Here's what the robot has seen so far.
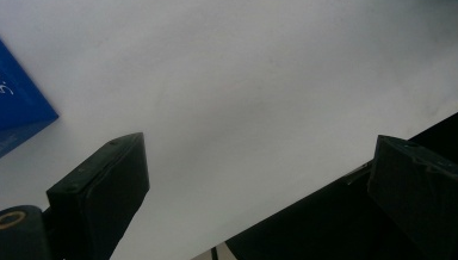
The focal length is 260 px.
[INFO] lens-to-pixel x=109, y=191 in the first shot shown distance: 0.07 meters
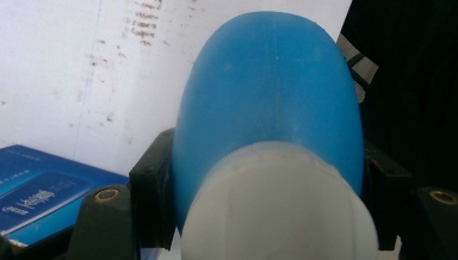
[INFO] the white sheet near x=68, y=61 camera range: 0.35 meters
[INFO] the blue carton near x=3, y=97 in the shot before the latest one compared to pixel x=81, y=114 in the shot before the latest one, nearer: The blue carton near x=3, y=97 in the shot before the latest one
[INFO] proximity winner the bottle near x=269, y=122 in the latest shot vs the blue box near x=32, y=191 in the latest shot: The bottle
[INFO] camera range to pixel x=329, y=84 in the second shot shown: 0.08 meters
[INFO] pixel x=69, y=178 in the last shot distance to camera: 0.33 meters
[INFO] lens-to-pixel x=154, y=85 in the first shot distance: 0.18 meters
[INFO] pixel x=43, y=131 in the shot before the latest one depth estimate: 0.18 meters
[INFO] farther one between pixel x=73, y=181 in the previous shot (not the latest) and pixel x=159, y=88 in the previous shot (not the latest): Pixel x=159, y=88 in the previous shot (not the latest)
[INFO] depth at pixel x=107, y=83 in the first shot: 0.17 meters
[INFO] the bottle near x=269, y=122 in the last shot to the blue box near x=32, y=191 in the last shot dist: 0.32 meters
